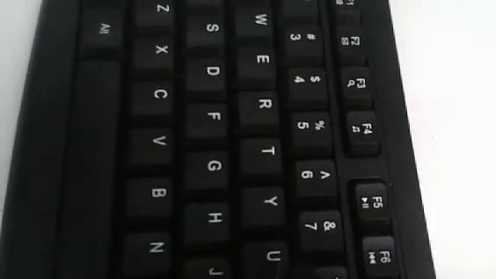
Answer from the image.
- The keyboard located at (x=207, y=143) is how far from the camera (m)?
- 0.153 metres
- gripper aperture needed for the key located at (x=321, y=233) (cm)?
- 1.4 centimetres
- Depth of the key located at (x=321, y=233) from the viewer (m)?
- 0.144 metres
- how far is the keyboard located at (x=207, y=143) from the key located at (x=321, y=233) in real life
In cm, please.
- 5.1 centimetres
